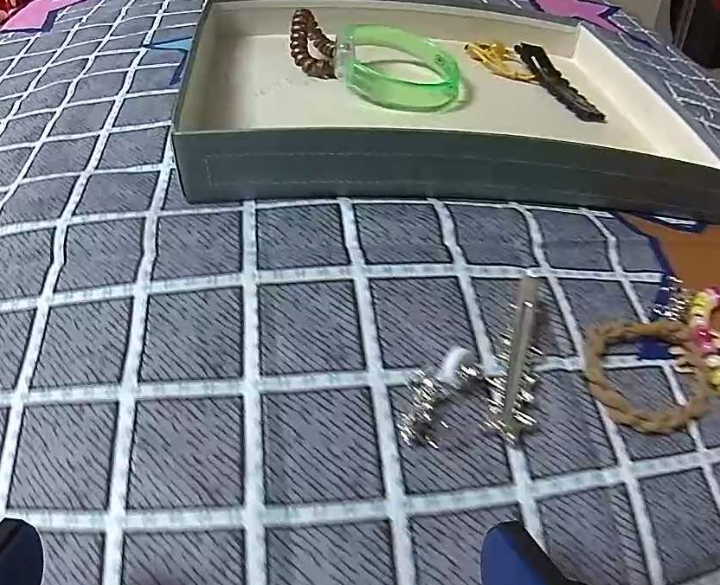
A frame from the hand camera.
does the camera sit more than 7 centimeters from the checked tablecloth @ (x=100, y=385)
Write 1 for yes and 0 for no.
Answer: 1
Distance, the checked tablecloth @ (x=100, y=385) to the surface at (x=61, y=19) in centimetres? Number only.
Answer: 45.8
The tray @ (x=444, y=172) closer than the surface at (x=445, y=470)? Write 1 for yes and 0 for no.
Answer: 0
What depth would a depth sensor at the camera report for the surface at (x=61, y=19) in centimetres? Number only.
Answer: 42.2
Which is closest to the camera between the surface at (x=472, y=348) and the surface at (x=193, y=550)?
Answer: surface at (x=193, y=550)
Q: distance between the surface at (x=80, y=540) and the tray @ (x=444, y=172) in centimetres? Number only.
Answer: 19.1
